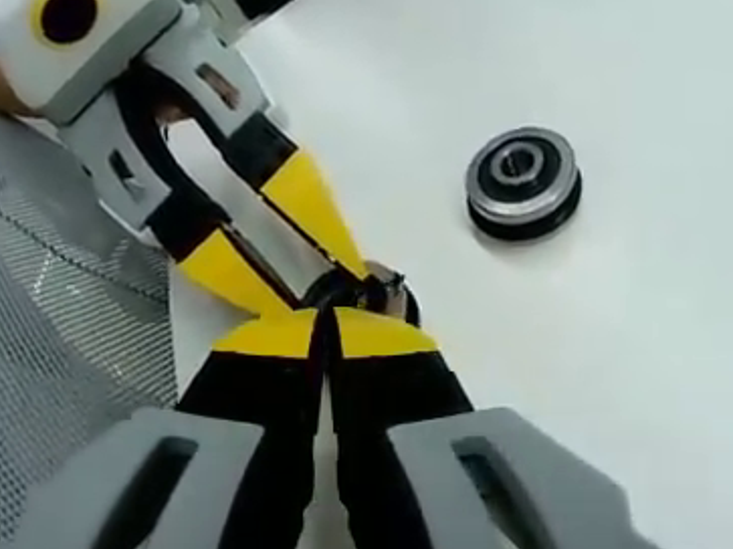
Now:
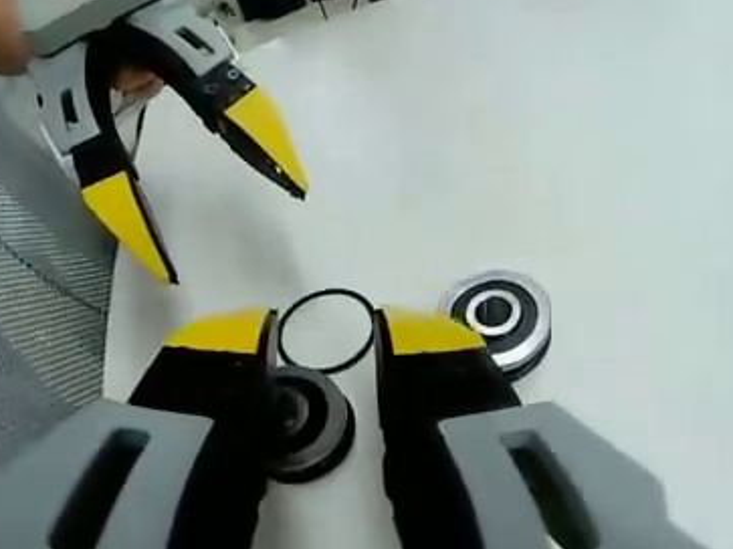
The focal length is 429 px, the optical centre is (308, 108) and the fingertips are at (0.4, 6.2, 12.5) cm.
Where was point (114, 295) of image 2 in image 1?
[172, 288]
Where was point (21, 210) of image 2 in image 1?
[67, 219]
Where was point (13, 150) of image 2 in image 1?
[50, 166]
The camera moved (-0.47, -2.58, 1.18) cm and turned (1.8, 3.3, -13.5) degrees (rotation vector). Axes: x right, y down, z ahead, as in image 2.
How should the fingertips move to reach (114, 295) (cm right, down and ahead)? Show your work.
Match in image 1: (172, 288)
Lens distortion: too large to triangulate
Depth ≈ 21.7 cm
Right of the camera ≈ -11.5 cm
Down from the camera ≈ 11.1 cm
From the fingertips = (right, down, depth) - fingertips = (-11.5, 11.1, 21.7) - (0.4, 6.2, 12.5) = (-11.9, 4.9, 9.2) cm
If I closed now, would that point be between the fingertips? no
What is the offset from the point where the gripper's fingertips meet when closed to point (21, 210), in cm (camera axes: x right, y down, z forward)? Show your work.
Match in image 1: (67, 219)
Lens distortion: too large to triangulate
Depth ≈ 22.0 cm
Right of the camera ≈ -18.1 cm
Down from the camera ≈ 6.4 cm
From the fingertips = (right, down, depth) - fingertips = (-18.1, 6.4, 22.0) - (0.4, 6.2, 12.5) = (-18.5, 0.2, 9.5) cm
If I closed now, would that point be between the fingertips? no
